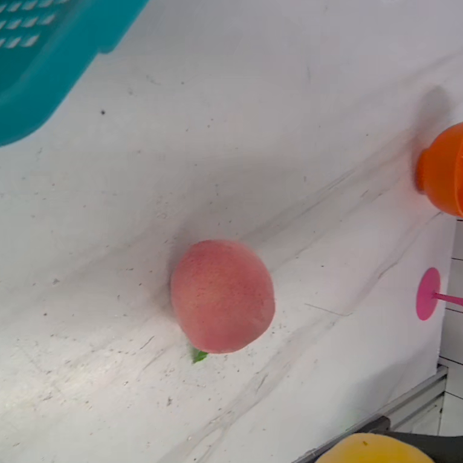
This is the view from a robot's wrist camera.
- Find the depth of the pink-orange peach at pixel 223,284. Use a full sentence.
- The pink-orange peach at pixel 223,284 appears at a camera distance of 26.4 cm.
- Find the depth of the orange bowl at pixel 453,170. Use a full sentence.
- The orange bowl at pixel 453,170 appears at a camera distance of 46.0 cm.
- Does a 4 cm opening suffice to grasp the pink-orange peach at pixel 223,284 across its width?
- Nope.
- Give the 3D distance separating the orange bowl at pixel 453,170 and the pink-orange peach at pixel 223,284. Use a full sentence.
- Measured in 3D, the distance from the orange bowl at pixel 453,170 to the pink-orange peach at pixel 223,284 is 34.9 cm.
